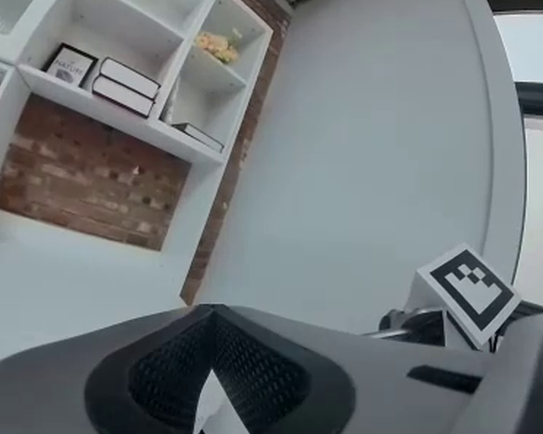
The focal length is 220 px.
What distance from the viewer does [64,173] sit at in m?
0.555

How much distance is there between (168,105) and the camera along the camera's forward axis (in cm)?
55.3

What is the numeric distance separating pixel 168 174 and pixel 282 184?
0.503 m

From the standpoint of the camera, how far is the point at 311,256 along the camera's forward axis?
0.828 metres

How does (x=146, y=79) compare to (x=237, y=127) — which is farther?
(x=237, y=127)

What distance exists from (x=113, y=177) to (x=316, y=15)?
145.9 cm

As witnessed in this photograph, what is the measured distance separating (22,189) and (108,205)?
1.109ft

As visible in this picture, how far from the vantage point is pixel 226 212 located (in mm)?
1134

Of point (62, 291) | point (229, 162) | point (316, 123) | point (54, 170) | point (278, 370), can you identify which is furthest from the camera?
point (229, 162)

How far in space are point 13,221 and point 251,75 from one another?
1.008 metres

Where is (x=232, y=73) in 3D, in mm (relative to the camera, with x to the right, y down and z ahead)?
(-112, -499, 670)

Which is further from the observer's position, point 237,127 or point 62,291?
point 237,127

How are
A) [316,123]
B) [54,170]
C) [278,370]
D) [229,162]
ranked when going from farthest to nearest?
[229,162] > [316,123] > [54,170] > [278,370]

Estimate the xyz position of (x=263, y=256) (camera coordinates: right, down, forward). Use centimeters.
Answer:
(-3.1, 16.7, 94.3)

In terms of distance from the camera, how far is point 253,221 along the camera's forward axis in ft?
3.354

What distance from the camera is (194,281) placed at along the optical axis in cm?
110.0

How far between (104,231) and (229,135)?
0.631 meters

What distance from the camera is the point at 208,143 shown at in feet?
2.188

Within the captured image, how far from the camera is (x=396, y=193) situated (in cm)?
70.7

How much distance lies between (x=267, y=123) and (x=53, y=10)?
1.016 m

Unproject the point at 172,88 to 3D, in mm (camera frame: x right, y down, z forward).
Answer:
(-283, -396, 556)

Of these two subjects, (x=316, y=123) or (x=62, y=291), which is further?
(x=316, y=123)

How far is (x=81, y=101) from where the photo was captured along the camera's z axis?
407 millimetres
